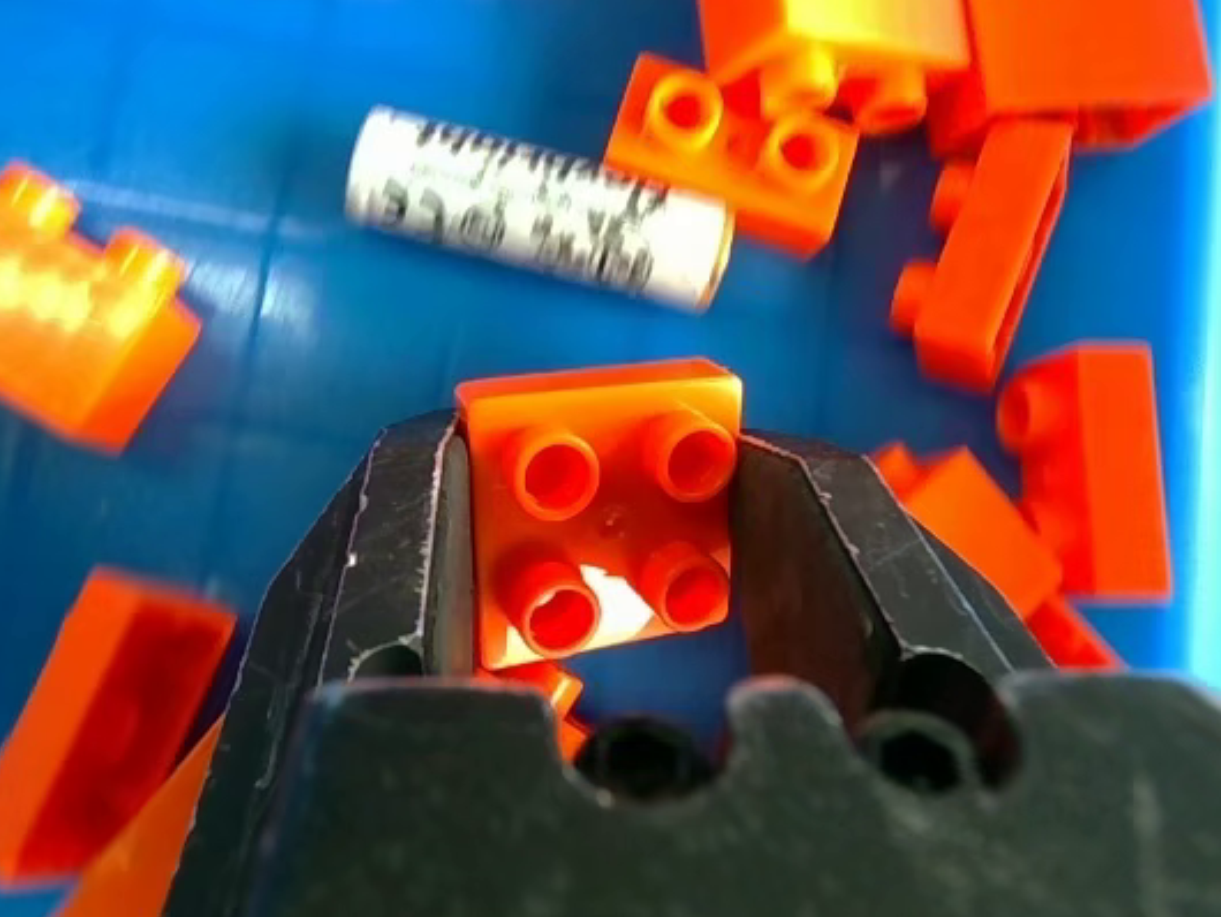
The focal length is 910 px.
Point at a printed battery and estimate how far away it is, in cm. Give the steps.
Location: (537, 208)
Opposite edges: (351, 161), (726, 259)
Apparent size = √((726 - 351)² + (259 - 161)²) = 388 px
Actual size ≈ 4.6 cm
Depth = focal length × actual size / apparent size = 910 × 4.6 / 388 = 10.8 cm
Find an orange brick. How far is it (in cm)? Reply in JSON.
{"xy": [600, 503], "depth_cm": 10.5}
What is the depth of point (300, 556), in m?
0.086
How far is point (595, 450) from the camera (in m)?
0.104
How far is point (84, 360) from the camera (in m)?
0.098
